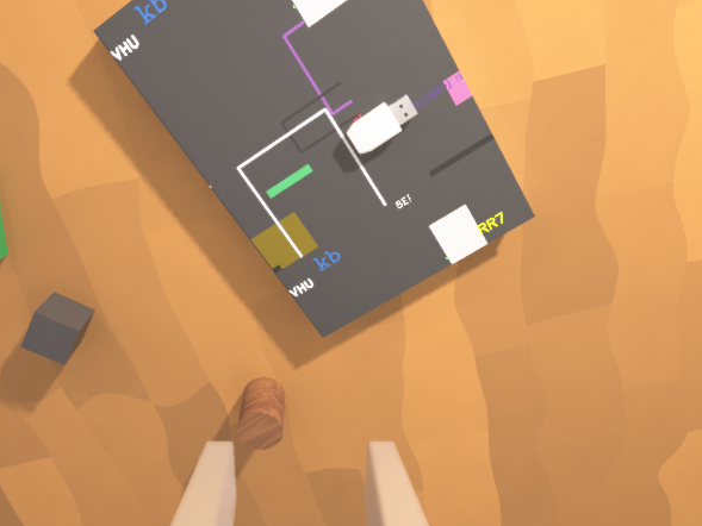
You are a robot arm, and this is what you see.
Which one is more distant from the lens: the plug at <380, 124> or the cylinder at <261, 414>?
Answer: The cylinder
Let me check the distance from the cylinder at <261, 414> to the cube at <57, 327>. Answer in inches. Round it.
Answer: Approx. 6 inches
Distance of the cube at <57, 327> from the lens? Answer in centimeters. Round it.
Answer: Approx. 33 centimeters
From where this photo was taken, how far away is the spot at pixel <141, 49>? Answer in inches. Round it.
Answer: Approx. 11 inches
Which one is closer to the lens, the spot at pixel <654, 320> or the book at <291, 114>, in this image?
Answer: The book at <291, 114>
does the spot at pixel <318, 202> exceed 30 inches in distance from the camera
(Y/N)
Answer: N
